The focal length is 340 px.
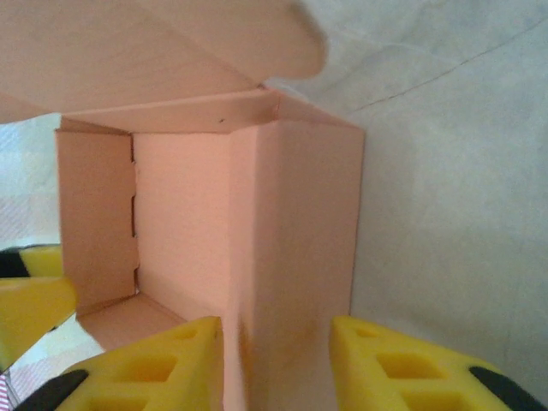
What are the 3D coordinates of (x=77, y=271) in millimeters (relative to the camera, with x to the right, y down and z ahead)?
(-108, 36, 187)

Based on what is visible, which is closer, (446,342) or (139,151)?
(446,342)

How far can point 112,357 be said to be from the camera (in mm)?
69

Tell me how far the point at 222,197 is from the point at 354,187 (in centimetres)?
6.2

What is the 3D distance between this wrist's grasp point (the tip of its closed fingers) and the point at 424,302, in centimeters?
4.3

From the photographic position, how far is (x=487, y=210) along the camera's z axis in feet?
0.271

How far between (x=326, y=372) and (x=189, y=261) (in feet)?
0.291

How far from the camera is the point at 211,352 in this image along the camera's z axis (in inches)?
3.16

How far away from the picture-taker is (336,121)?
9.1cm

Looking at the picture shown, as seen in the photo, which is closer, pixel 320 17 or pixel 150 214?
pixel 320 17

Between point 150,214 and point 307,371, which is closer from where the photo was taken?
point 307,371

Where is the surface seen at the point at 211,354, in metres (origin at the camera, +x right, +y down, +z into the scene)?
(-0.014, 0.036, 0.080)

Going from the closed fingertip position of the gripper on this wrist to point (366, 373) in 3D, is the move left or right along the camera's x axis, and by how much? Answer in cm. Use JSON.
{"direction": "right", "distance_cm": 1.6}

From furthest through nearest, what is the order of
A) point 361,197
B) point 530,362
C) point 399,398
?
point 361,197, point 530,362, point 399,398

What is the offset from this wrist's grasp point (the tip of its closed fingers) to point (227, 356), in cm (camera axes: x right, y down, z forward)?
(-1.5, 1.1, 1.1)

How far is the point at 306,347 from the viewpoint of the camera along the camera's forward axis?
9.3 cm

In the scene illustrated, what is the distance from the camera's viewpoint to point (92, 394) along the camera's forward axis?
5.8 cm

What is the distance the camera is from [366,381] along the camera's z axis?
0.198 ft

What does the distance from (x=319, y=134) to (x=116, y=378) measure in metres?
0.070

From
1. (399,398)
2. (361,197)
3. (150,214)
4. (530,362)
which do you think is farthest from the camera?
(150,214)

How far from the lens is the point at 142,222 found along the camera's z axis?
0.198m

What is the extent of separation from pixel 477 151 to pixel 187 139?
115mm

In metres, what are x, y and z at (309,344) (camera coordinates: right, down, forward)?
(0.011, 0.039, 0.094)

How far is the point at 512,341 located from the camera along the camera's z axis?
0.082m

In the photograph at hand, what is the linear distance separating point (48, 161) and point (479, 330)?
366 millimetres

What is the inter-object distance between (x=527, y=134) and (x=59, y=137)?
19.3cm

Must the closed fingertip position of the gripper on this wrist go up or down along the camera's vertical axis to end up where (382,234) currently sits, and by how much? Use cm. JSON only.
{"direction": "up", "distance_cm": 2.7}
